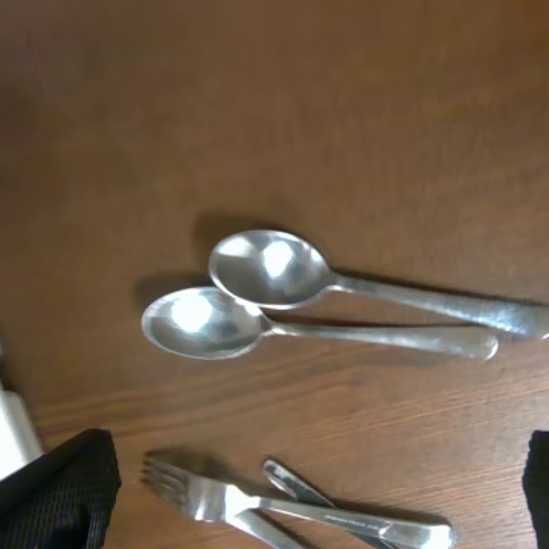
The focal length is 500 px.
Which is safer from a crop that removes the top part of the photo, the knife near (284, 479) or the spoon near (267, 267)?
The knife.
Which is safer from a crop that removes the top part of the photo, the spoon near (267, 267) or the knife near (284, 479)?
The knife.
